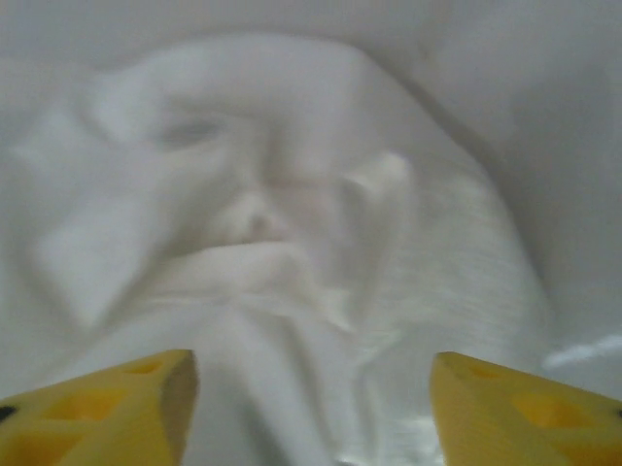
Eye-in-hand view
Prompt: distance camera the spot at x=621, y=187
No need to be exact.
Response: roughly 119 mm

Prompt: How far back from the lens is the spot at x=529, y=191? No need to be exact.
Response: roughly 132 mm

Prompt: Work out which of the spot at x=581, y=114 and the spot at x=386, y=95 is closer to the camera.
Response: the spot at x=581, y=114

